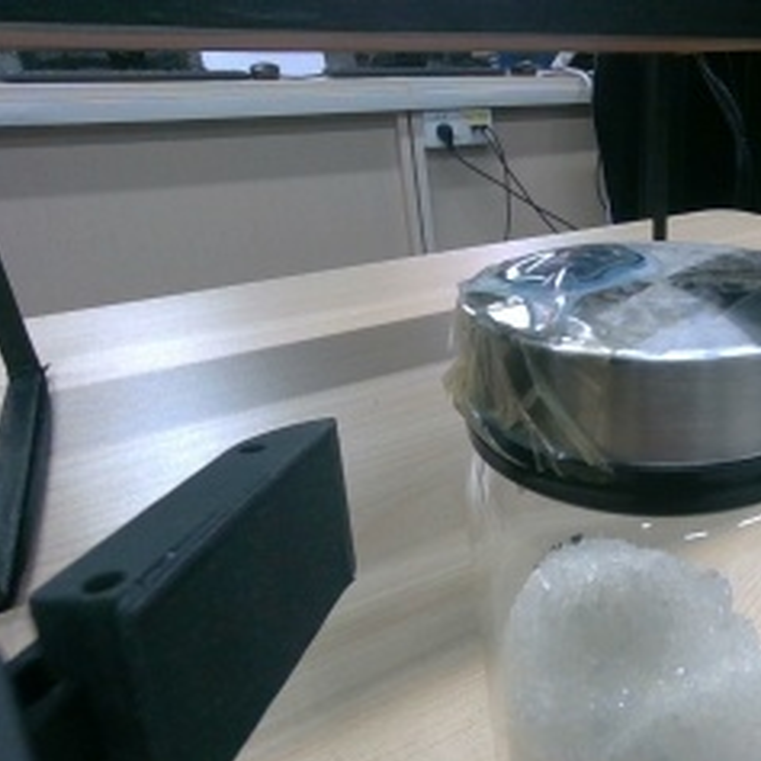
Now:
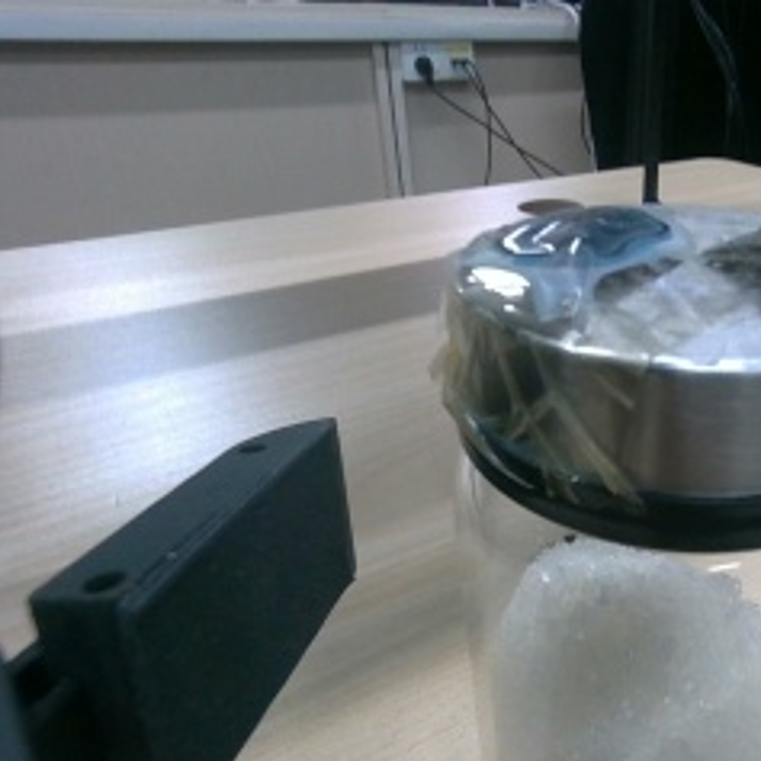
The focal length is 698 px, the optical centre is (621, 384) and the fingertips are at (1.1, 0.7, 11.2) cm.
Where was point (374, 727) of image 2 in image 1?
[397, 728]
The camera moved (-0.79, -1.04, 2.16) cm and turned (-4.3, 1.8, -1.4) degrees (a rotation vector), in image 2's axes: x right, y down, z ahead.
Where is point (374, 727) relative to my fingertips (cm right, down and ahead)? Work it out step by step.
Match in image 1: (397, 728)
Lens distortion: small
Without the rotation = (397, 728) rotated by (4.3, -1.8, 1.4) degrees = (373, 663)
Shift in y = 663 - 727 = -64 px
Pixels from centre = 663 - 384 = 279 px
Depth = (focal length · move down - pixels from centre · move ahead) / shift = (698 · (-1.04) - 279 · 2.16) / (-64) = (-725.92 - 602.64) / (-64) = -1328.56 / (-64) = 20.8 cm
Right of the camera ≈ -7.5 cm
Down from the camera ≈ 10.3 cm
Offset = (right, down, depth) - fingertips = (-7.5, 10.3, 20.8) - (1.1, 0.7, 11.2) = (-8.6, 9.6, 9.6) cm
Between the fingers? no
